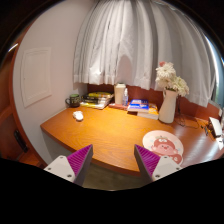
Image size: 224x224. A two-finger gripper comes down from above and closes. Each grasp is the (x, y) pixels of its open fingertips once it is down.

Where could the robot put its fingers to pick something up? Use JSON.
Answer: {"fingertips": [[74, 119], [83, 115]]}

